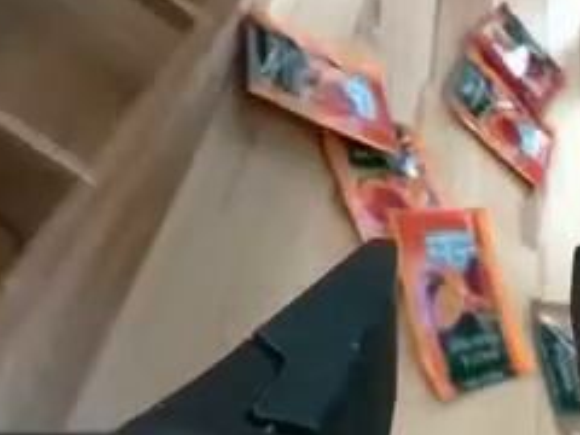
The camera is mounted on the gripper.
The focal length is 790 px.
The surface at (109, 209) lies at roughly 11 in from the camera.
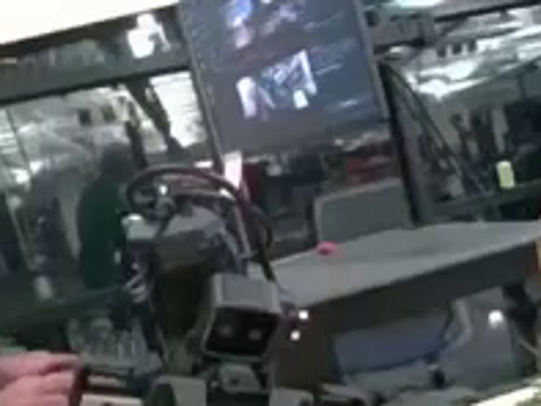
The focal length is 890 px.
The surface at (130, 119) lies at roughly 153 in from the camera.
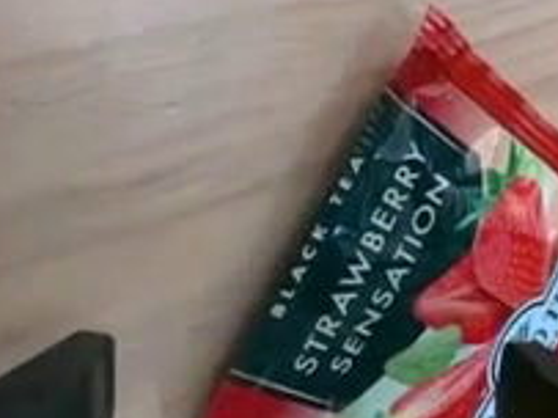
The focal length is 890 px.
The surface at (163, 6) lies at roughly 3 in from the camera.
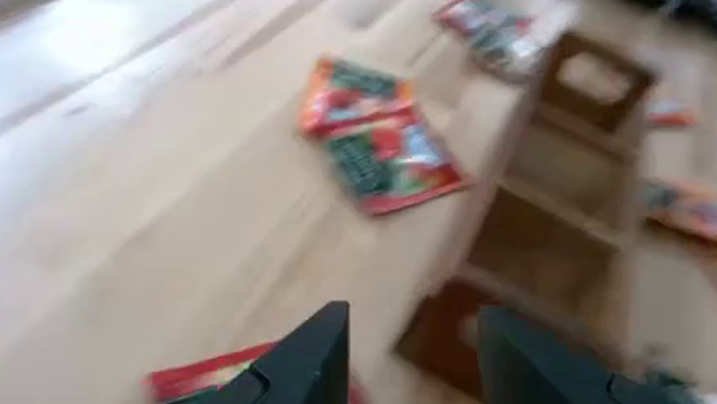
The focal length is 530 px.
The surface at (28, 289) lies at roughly 8 in from the camera.
